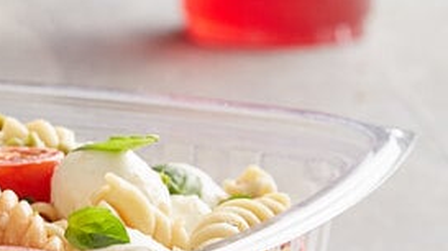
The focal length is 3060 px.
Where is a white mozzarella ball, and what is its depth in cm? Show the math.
Pixel: (94, 177)
Endpoints: (51, 181), (160, 176)
Apparent size = √((160 - 51)² + (181 - 176)²) = 109 px
Actual size ≈ 2.4 cm
Distance from the camera = focal length · actual size / apparent size = 3060 · 2.4 / 109 = 67.4 cm
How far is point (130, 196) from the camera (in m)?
0.663
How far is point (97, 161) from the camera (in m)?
0.678
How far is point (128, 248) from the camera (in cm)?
64.0
